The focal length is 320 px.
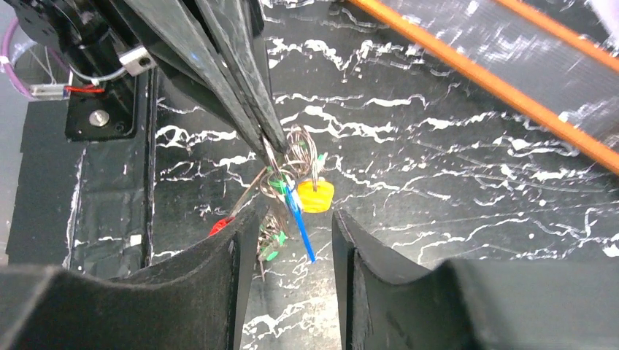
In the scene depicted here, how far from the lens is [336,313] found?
0.305 metres

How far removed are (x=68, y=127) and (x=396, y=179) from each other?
0.368 meters

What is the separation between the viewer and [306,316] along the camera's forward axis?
0.987ft

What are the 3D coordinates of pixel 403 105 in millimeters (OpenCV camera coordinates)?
(121, -94, 409)

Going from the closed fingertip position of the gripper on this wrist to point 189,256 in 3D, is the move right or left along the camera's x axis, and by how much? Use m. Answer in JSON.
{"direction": "left", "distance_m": 0.026}

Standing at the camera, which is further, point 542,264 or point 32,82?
point 32,82

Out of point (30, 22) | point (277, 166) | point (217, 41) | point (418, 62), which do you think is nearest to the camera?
point (217, 41)

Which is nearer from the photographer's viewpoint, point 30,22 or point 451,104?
point 30,22

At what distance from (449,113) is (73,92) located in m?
0.455

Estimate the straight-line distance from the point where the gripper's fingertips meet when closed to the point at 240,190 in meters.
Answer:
0.202

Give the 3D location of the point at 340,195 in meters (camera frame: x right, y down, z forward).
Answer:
(0.034, 0.019, 0.351)

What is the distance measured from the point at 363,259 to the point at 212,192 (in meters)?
0.279

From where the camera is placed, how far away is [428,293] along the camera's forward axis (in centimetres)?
4.1

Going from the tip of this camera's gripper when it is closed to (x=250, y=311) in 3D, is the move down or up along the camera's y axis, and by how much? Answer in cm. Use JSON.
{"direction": "down", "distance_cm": 10.8}

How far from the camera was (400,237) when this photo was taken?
341 millimetres

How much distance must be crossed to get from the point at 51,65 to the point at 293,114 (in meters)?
0.291

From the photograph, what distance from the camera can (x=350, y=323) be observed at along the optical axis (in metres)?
0.089

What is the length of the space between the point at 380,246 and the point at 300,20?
16.78 inches

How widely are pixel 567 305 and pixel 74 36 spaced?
37.8 centimetres

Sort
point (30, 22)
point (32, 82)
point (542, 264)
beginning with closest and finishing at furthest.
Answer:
point (542, 264)
point (30, 22)
point (32, 82)

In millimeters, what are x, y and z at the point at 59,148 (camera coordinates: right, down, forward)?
(-267, -32, 333)

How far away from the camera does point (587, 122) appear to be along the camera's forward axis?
43.2cm

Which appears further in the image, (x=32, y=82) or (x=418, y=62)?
(x=418, y=62)

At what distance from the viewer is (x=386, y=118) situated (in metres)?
0.398

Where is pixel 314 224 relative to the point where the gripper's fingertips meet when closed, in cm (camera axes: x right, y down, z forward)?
(1.3, 3.1, 18.6)

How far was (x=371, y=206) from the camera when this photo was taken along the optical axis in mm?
351

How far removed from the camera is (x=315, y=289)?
31.1cm
